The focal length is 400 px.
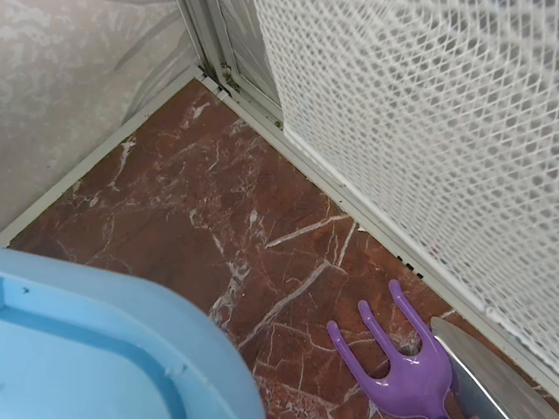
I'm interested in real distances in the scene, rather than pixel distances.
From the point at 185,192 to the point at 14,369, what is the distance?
0.322m

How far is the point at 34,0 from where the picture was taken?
0.348m

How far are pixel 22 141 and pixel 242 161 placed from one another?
0.232m

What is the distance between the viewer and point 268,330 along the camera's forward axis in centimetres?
35.8

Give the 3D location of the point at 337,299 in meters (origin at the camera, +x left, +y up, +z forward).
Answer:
(-0.051, -0.076, 0.361)

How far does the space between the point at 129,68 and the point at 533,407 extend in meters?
0.487

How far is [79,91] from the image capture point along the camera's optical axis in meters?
0.430

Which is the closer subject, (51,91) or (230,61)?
(51,91)

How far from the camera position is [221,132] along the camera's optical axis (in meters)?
0.446

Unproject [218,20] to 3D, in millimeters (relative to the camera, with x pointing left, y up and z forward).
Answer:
(70, 199, 458)

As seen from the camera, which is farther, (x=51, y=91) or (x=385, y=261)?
(x=51, y=91)

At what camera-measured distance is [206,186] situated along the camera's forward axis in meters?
0.422

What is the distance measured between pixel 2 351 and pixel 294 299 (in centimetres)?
27.7

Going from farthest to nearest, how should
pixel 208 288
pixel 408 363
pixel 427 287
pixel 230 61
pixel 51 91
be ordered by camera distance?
1. pixel 230 61
2. pixel 51 91
3. pixel 208 288
4. pixel 427 287
5. pixel 408 363

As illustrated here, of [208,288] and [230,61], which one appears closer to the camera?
[208,288]

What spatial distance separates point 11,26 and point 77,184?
0.516ft

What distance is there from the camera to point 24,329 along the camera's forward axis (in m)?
0.101

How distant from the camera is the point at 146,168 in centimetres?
43.9

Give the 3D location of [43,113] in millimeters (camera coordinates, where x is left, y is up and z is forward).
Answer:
(249, 94, 414)

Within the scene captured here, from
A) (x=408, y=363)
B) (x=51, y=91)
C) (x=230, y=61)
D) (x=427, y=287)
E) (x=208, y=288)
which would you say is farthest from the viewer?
(x=230, y=61)

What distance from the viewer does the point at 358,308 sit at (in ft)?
1.169

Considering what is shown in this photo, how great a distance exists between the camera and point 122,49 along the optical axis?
435 millimetres

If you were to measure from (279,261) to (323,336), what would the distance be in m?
0.075
